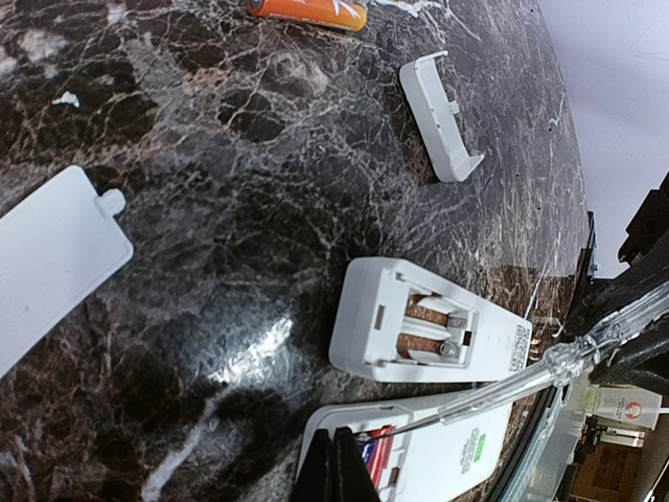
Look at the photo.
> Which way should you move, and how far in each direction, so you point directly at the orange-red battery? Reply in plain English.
Needs 0.001 m to the left and 0.117 m up to point at the orange-red battery.
